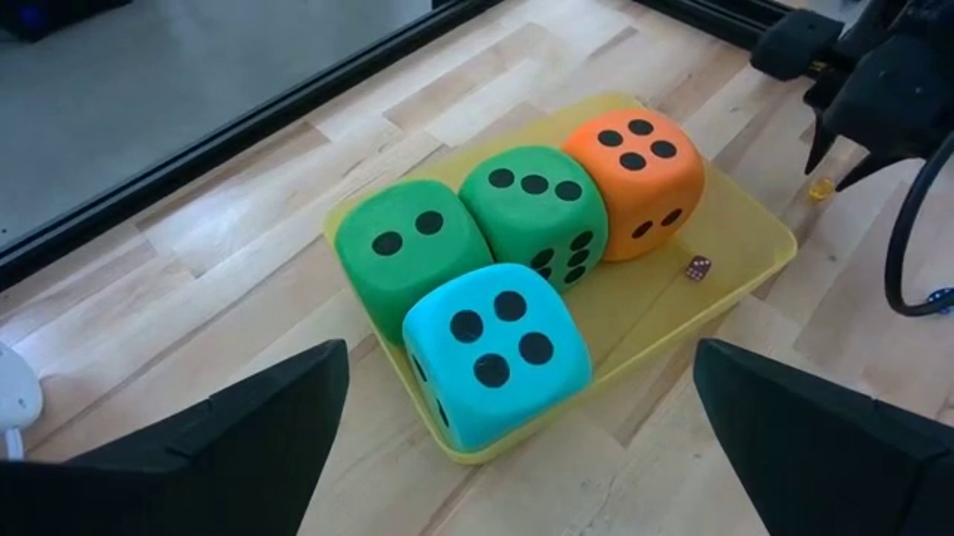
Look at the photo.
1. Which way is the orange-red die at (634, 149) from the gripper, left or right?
Should be right.
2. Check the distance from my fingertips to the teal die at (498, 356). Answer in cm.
12.7 cm from the fingertips.
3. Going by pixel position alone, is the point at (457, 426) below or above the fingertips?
The point at (457, 426) appears below the fingertips in the picture.
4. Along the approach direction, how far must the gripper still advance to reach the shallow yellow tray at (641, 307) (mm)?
221 mm in the pointing direction.
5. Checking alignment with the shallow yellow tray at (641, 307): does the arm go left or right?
Right!
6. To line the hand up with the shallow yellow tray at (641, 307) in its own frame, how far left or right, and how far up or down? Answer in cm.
The gripper should go 10.4 cm right and 8.7 cm down.
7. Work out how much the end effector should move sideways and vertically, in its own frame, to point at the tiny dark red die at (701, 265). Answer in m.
The in-plane displacement from the gripper axis to the tiny dark red die at (701, 265) amounts to 0.151 m right and 0.061 m down.
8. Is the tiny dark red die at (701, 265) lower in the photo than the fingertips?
No.
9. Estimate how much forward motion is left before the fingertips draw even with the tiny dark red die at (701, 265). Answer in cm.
23.9 cm ahead.
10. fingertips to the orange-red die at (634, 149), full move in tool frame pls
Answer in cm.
Measured from the fingertips in the end effector's frame, the orange-red die at (634, 149) lies 9.0 cm right, 2.3 cm up and 23.0 cm forward.
